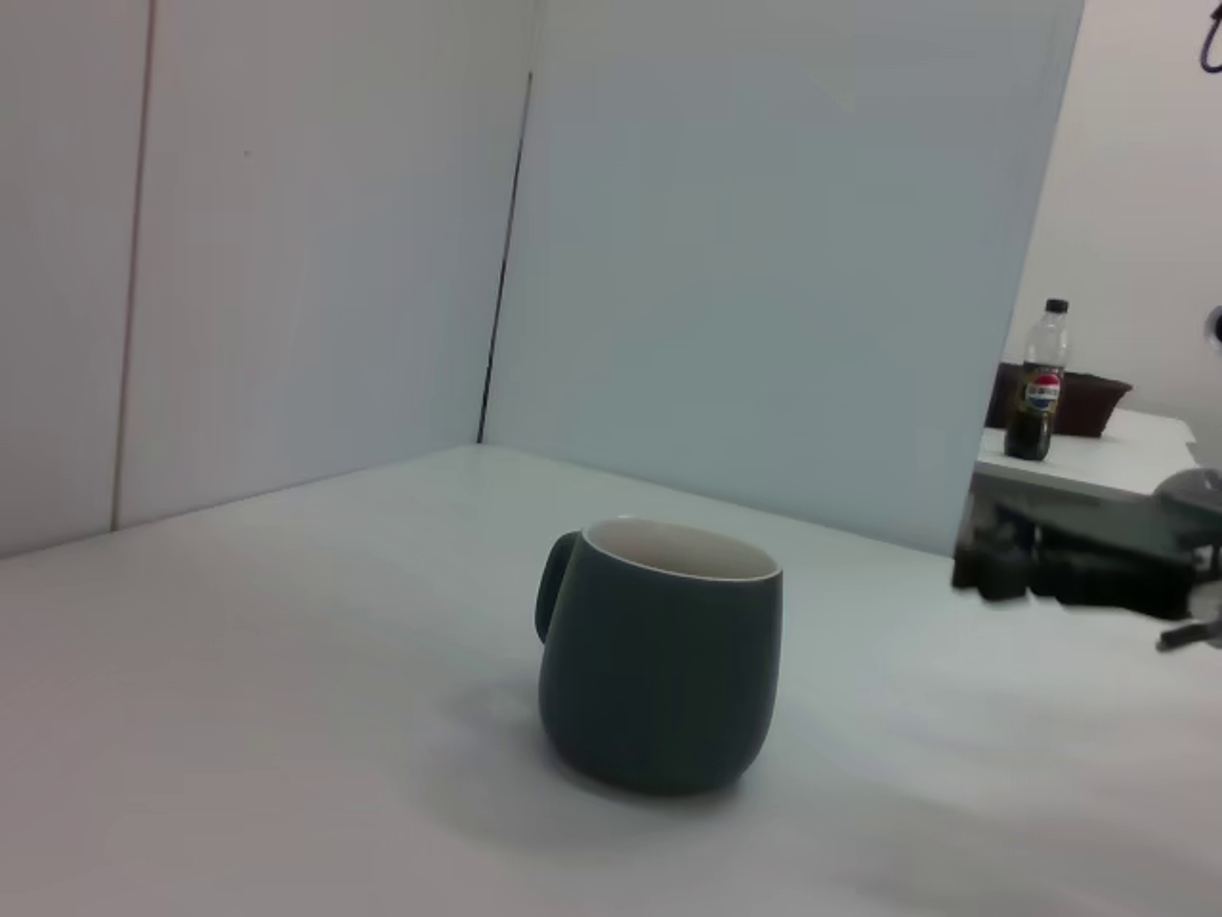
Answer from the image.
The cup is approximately 93 mm in width.
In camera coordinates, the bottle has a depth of 1678 mm.
